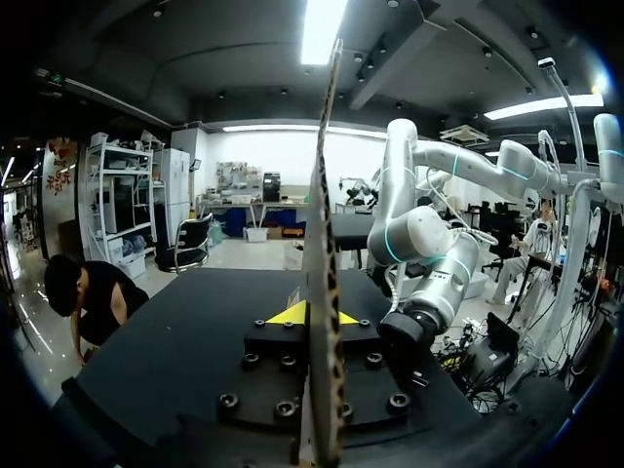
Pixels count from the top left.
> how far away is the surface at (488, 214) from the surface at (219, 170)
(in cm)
720.8
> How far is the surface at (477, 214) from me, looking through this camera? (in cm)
452.0
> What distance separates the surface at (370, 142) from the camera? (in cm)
473.4
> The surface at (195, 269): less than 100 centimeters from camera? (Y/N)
Y
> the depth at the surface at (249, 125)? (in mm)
4338
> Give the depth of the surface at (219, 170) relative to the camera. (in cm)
452.3
